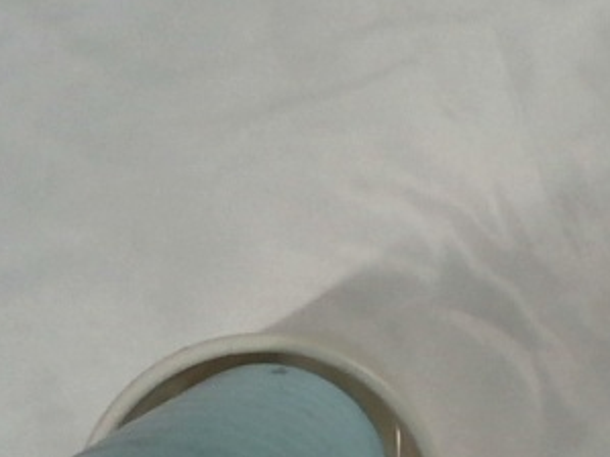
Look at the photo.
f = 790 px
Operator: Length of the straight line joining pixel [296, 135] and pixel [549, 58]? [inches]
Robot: Roughly 3.5 in.
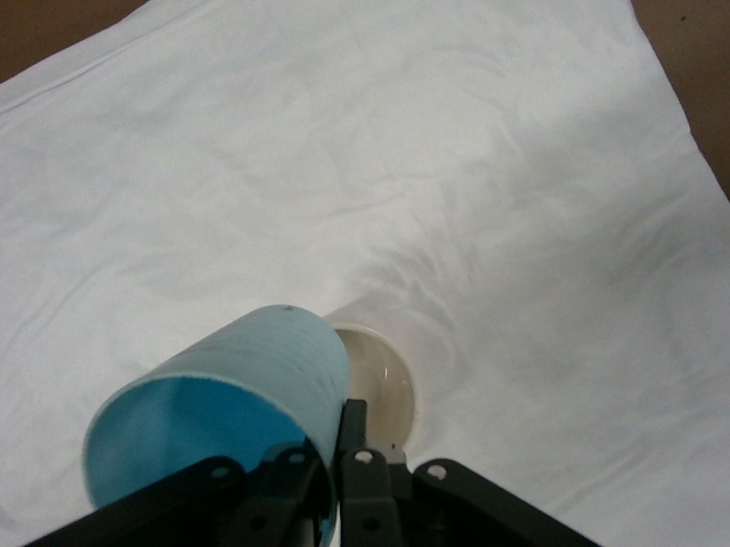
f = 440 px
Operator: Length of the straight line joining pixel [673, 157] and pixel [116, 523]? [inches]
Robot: Roughly 16.1 in.
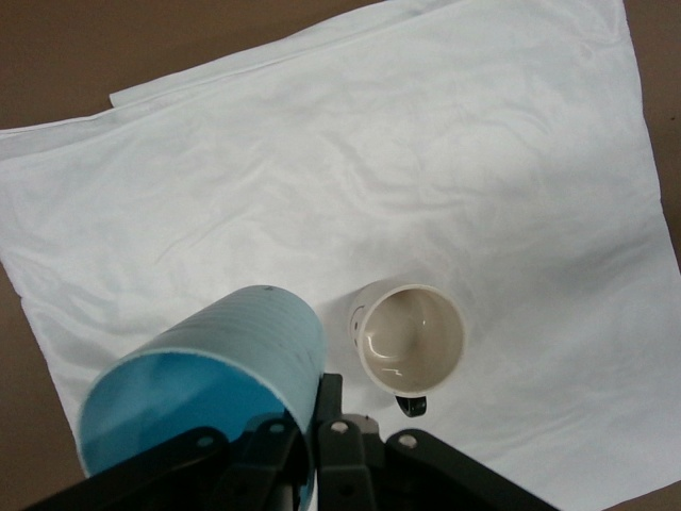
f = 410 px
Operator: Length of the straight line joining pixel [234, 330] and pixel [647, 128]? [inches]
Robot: Roughly 20.1 in.
